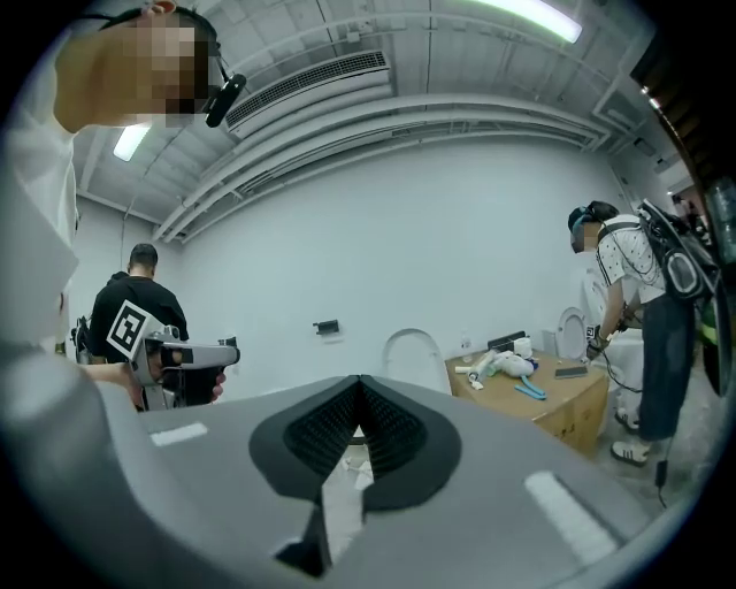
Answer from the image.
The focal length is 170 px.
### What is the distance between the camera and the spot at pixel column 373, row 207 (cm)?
roughly 134.3 centimetres

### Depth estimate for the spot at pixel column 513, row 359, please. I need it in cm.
roughly 70.8 centimetres

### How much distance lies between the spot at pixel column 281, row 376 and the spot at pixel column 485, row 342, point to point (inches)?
roughly 66.2 inches

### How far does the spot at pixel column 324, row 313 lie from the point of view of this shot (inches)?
roughly 52.6 inches

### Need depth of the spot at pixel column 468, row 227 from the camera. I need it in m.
roughly 1.185 metres

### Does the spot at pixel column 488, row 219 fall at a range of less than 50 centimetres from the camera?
no

